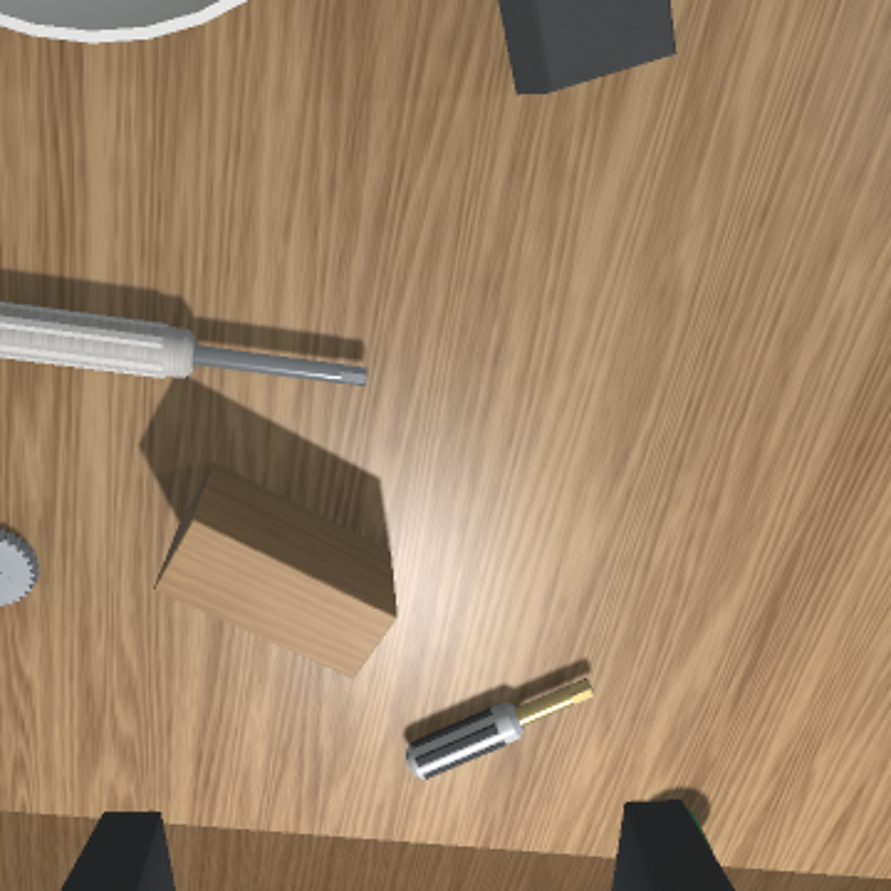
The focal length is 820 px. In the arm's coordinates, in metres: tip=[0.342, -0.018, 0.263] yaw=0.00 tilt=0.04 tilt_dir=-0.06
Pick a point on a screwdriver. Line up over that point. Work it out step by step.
Screwdriver: at (127, 345)
Where the gripper would land: (365, 395)
Offset right in the image ≈ -0.084 m
Offset up in the image ≈ 0.027 m
Image right, in the arm's axes = (cos(yaw), sin(yaw)) = (cos(0.00), sin(0.00)) = (1.000, 0.000)
Image up, in the arm's axes = (-sin(yaw), cos(yaw)) = (0.000, 1.000)
Move = offset right × image right + offset up × image up = -0.084 × (1.000, 0.000) + 0.027 × (0.000, 1.000) = (-0.084, 0.027) m
Goal = tip + move = (0.342, -0.018) + (-0.084, 0.027) = (0.258, 0.009) m
Distance to move = √((-0.084)² + 0.027²) = 0.088 m
Lined up before the move (within 0.02 m)? 0.088 ≥ 0.02, so no
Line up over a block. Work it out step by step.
Block: at (280, 572)
Where the gripper would land: (365, 395)
Offset right in the image ≈ -0.033 m
Offset up in the image ≈ -0.049 m
Image right, in the arm's axes = (cos(yaw), sin(yaw)) = (cos(0.00), sin(0.00)) = (1.000, 0.000)
Image up, in the arm's axes = (-sin(yaw), cos(yaw)) = (0.000, 1.000)
Move = offset right × image right + offset up × image up = -0.033 × (1.000, 0.000) + (-0.049) × (0.000, 1.000) = (-0.033, -0.049) m
Goal = tip + move = (0.342, -0.018) + (-0.033, -0.049) = (0.309, -0.067) m
Distance to move = √((-0.033)² + (-0.049)²) = 0.059 m
Lined up before the move (within 0.02 m)? 0.059 ≥ 0.02, so no
